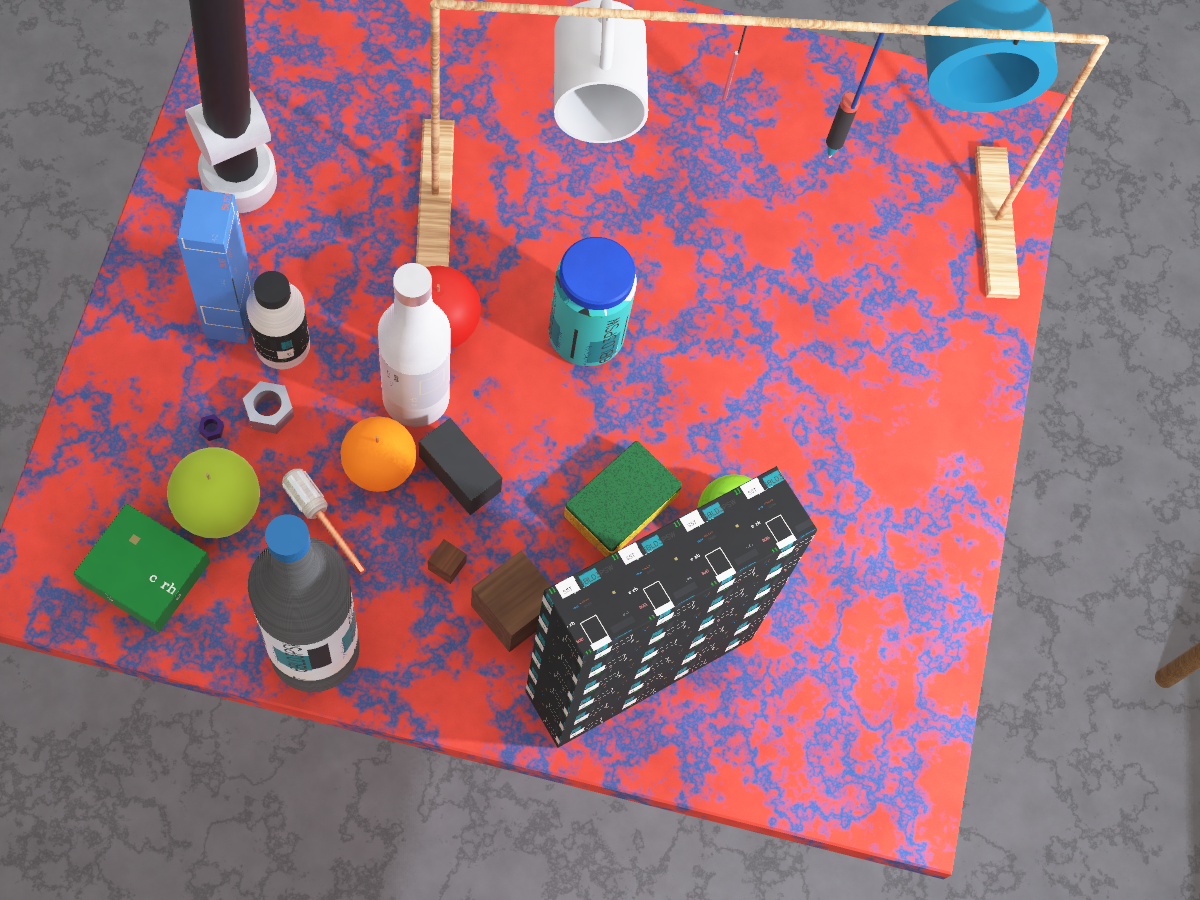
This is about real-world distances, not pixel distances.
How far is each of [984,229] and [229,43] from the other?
738 mm

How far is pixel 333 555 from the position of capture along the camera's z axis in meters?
1.359

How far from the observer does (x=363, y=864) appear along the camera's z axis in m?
2.317

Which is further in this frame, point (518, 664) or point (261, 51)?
point (261, 51)

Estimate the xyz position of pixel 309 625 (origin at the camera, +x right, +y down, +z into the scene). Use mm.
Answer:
(-216, 130, 1347)

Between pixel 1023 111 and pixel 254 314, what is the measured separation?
786 mm

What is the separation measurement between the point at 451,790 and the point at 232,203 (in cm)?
110.4

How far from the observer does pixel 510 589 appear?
1.514 metres

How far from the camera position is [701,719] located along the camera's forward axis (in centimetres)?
154.2

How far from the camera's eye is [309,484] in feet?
5.139

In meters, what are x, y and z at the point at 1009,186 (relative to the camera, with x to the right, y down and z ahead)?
(0.395, -0.254, 1.747)

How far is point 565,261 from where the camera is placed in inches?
60.78

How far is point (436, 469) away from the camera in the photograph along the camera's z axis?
1585 mm

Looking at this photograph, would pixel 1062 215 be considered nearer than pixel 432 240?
No

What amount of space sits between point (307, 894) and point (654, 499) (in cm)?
98.1

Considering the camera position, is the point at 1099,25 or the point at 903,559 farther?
the point at 1099,25

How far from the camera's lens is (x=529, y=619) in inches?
59.30
